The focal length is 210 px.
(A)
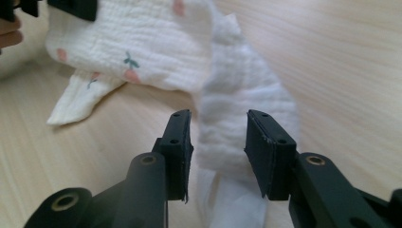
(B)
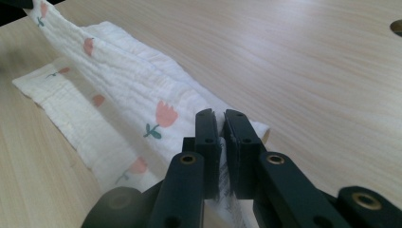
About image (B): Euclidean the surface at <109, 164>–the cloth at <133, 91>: 6.6 centimeters.
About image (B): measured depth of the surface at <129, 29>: 32.1 centimeters.
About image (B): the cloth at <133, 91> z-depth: 17.5 centimeters.
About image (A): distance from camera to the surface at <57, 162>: 16.1 centimeters.
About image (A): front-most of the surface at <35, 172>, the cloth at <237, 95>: The cloth at <237, 95>.
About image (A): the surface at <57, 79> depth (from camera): 22.7 centimeters.
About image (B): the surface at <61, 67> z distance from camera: 27.8 centimeters.
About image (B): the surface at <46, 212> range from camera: 15.7 centimeters.
